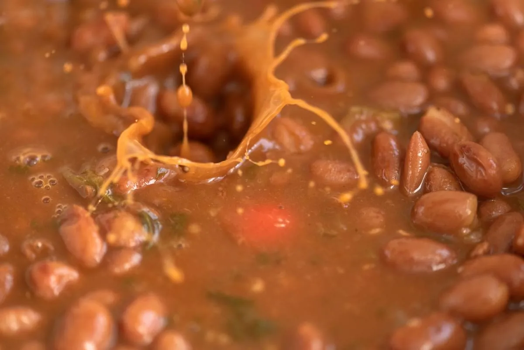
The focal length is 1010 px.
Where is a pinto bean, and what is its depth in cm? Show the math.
Position in the image: (445, 211)
Edge pixels: (411, 215), (476, 208)
Apparent span = sqrt((476 - 411)^2 + (215 - 208)^2) = 65 px
Actual span: about 1.3 cm
Depth = focal length * actual span / apparent span = 1010 * 1.3 / 65 = 20.2 cm
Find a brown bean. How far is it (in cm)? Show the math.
Position in the image: (418, 255)
Edge pixels: (382, 252), (456, 258)
Apparent span = sqrt((456 - 382)^2 + (258 - 252)^2) = 74 px
Actual span: about 1.4 cm
Depth = focal length * actual span / apparent span = 1010 * 1.4 / 74 = 19.1 cm
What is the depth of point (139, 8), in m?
0.24
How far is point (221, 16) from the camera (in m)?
0.24
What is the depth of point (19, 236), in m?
0.20
